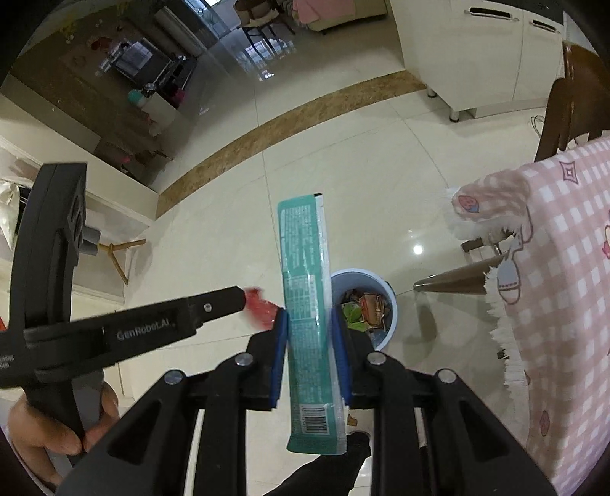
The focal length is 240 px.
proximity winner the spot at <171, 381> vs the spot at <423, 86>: spot at <171, 381>
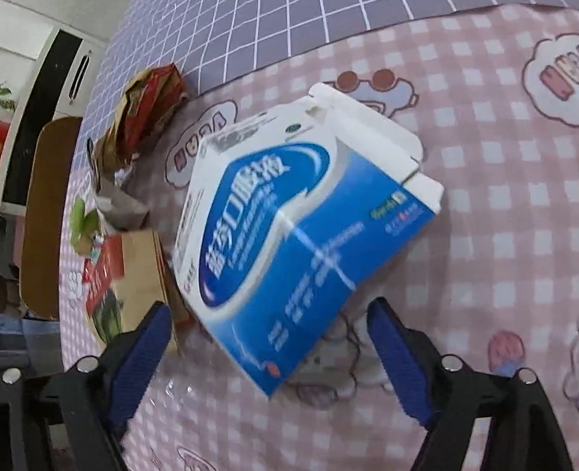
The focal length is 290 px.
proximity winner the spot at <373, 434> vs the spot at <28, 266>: spot at <373, 434>
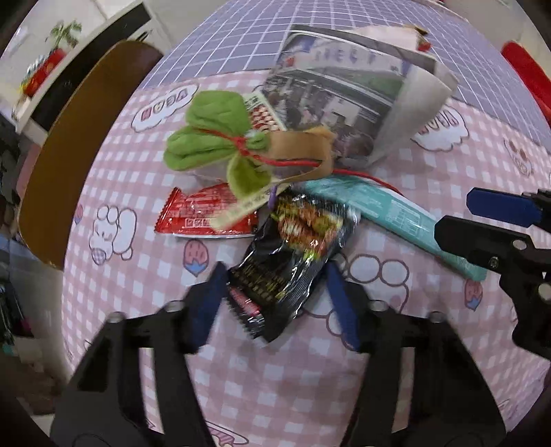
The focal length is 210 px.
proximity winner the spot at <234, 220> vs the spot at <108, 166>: spot at <234, 220>
